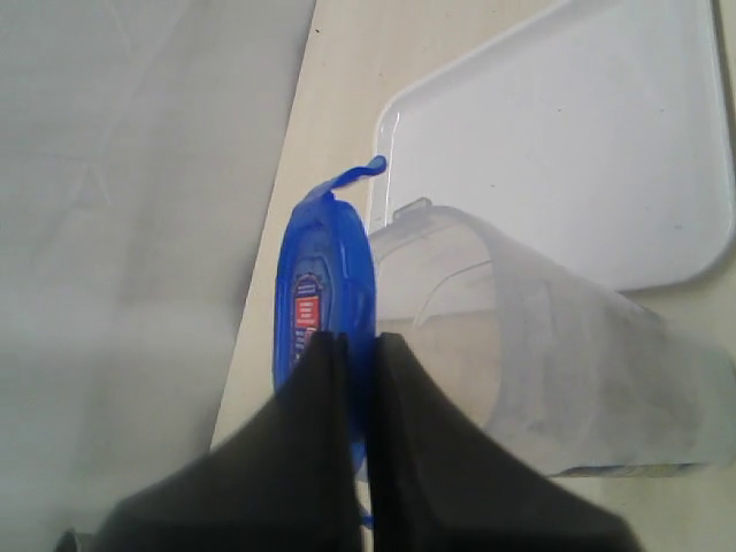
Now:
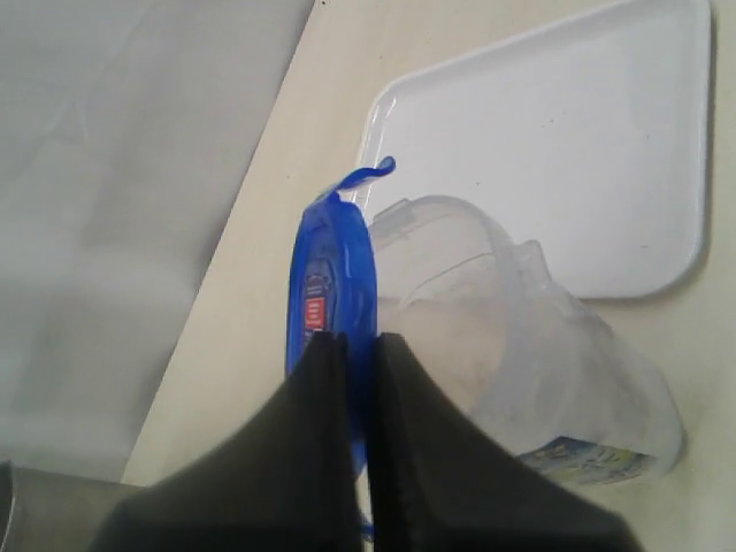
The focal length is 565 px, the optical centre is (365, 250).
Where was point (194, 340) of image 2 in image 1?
[239, 384]
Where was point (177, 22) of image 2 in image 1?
[179, 75]
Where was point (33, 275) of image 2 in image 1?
[75, 342]
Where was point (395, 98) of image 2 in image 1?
[398, 112]
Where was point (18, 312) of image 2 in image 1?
[66, 380]
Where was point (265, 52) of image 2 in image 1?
[268, 88]
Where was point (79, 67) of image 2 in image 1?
[91, 134]
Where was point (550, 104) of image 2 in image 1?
[555, 92]
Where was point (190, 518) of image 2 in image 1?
on the gripper
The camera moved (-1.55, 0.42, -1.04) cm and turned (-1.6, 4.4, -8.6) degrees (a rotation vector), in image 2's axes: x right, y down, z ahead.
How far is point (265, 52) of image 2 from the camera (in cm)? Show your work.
Same point in image 1: (268, 88)
Lens distortion: small
Without the rotation = (268, 88) rotated by (1.6, -4.4, 8.6) degrees = (249, 52)
Parallax in x = 249 - 265 = -16 px
Pixels from centre = 249 - 365 = -116 px
Depth = (focal length * move right - pixels from centre * move ahead) / parallax = (565 * (-1.55) - (-116) * (-1.04)) / (-16) = (-875.75 - 120.64) / (-16) = -996.39 / (-16) = 62.3 cm
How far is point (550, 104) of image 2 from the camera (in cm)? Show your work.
Same point in image 1: (555, 92)
Lens distortion: small
Without the rotation = (555, 92) rotated by (1.6, -4.4, 8.6) degrees = (531, 106)
Parallax in x = 531 - 550 = -19 px
Pixels from centre = 531 - 365 = 166 px
Depth = (focal length * move right - pixels from centre * move ahead) / parallax = (565 * (-1.55) - 166 * (-1.04)) / (-19) = (-875.75 - (-172.64)) / (-19) = -703.11 / (-19) = 37.0 cm
